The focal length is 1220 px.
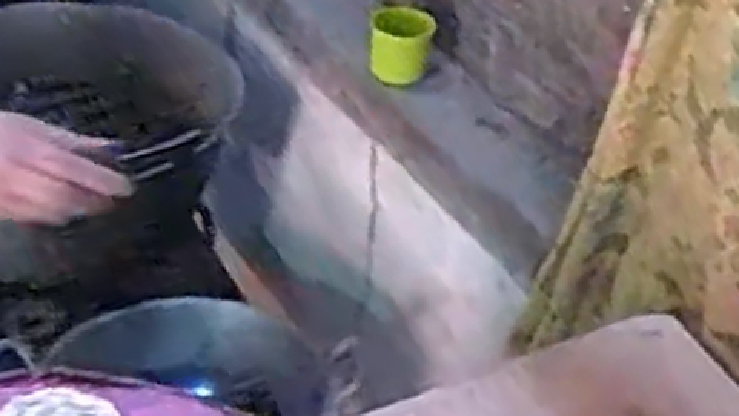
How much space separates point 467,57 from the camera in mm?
1472

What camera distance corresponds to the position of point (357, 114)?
1567mm

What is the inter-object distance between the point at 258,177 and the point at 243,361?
1.065ft

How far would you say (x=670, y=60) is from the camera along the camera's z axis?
1.026m

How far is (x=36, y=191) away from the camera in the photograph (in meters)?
0.882

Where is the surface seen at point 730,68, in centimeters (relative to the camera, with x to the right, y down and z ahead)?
(28.8, -11.2, 94.9)

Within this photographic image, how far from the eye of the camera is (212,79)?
67.97 inches

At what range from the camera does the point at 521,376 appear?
96.6 centimetres

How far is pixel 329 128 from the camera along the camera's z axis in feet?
5.332

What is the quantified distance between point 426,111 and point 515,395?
0.636 m

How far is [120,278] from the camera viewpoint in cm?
183.3

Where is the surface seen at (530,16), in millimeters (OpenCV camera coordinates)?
(186, -221, 1388)

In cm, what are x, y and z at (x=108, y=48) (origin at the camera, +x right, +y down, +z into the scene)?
(-36.1, -22.4, 174.7)

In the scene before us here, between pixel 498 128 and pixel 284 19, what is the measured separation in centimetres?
50.1

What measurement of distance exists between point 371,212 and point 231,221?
0.906 ft

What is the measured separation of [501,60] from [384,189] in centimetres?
23.6

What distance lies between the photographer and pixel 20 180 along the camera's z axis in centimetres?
87.1

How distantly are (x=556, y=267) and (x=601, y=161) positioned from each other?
122mm
